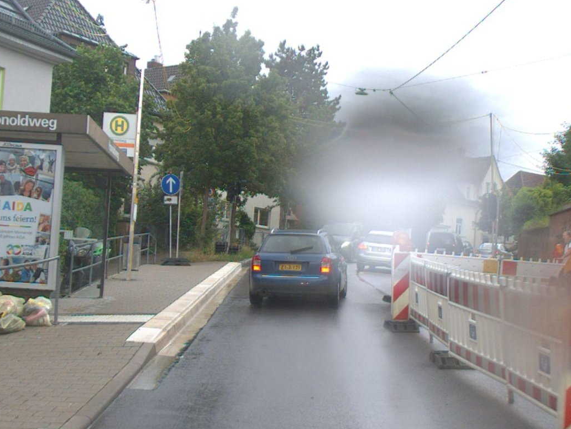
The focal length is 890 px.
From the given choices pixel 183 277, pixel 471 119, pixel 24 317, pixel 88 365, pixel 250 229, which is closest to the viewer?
pixel 88 365

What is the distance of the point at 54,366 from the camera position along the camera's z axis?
30.3 feet

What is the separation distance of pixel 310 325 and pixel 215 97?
61.2 feet

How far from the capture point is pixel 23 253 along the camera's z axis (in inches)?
474

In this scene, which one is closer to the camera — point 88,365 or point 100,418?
point 100,418

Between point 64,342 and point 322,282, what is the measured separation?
6.35 m

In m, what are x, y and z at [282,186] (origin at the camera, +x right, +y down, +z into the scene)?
(-0.13, -1.26, 42.40)

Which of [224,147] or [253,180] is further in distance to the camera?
[253,180]

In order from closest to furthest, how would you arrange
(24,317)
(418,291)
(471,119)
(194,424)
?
1. (194,424)
2. (24,317)
3. (418,291)
4. (471,119)

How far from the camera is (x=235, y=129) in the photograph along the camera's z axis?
103 feet

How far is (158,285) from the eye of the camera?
1862 centimetres

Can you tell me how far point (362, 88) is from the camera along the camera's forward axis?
122 ft

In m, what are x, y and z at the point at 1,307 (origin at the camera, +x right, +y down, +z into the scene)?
(-3.57, 1.11, 11.28)

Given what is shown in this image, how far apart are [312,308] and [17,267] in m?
6.25

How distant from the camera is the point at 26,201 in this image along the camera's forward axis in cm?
1205

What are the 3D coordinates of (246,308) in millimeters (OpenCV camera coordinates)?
(-724, 1657, 16478)

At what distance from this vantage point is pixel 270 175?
40.7m

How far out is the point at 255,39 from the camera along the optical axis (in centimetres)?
3426

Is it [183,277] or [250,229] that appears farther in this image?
[250,229]

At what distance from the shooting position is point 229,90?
105 ft

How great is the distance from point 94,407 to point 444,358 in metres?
4.47

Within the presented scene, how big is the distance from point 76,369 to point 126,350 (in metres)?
1.07

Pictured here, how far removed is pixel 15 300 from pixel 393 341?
507 cm
